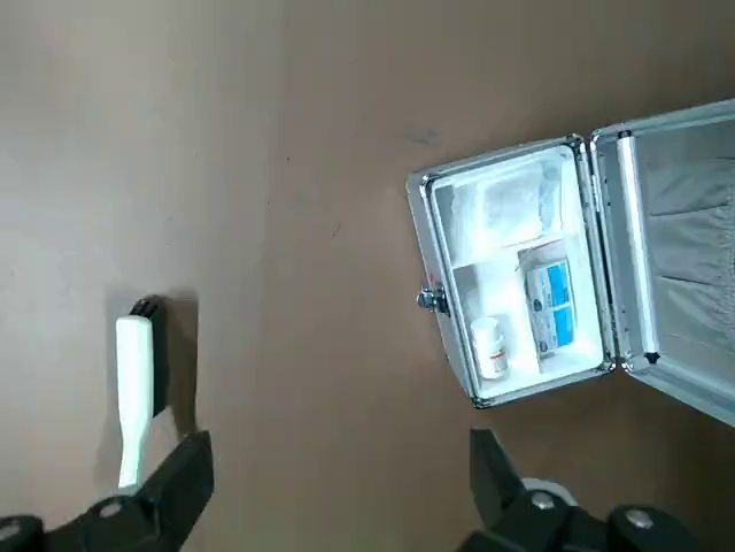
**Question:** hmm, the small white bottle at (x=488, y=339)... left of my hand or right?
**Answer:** right

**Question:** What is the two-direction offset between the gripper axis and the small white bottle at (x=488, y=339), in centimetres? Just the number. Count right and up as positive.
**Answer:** (13.2, -4.5)

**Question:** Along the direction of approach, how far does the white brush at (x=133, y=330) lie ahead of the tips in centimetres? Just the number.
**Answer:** 33.2

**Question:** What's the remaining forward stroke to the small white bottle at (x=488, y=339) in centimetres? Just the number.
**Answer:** 30.5

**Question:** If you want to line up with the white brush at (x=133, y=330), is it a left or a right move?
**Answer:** left

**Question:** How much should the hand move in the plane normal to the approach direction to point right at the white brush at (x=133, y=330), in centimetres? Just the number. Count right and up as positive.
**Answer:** (-25.4, -4.3)

